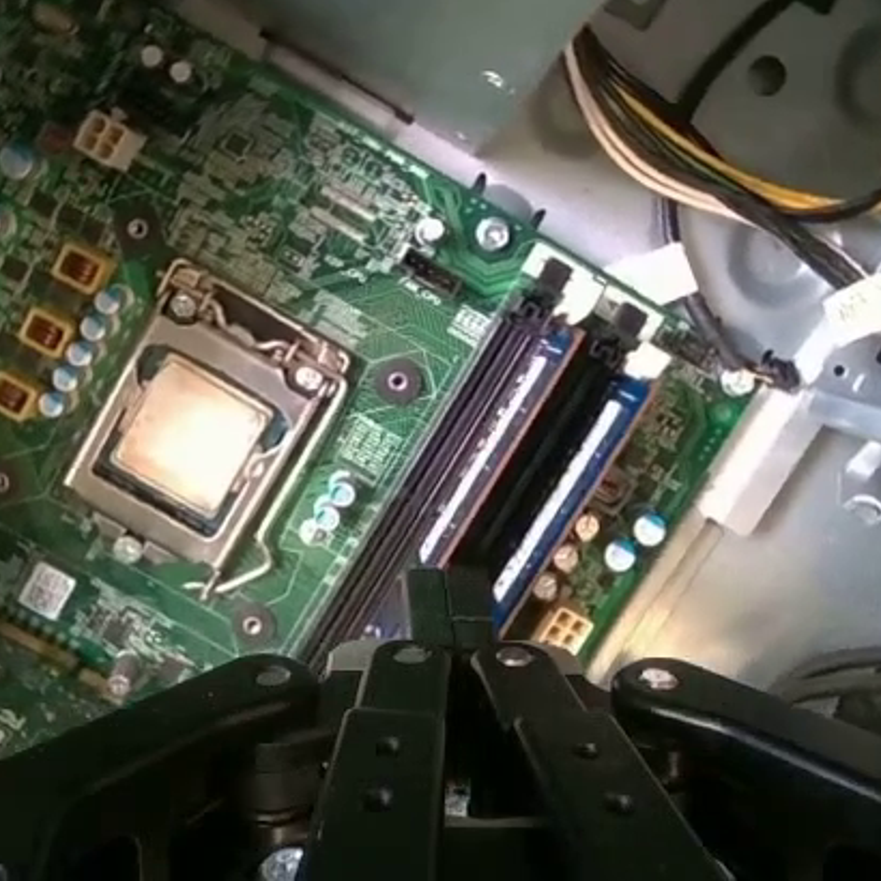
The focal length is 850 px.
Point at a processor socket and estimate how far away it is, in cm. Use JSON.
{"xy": [226, 398], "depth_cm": 21.0}
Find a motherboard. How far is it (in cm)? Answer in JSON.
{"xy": [149, 359], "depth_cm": 21.0}
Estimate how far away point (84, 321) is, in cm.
20.6
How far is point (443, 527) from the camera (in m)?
0.20
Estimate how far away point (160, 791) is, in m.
0.09
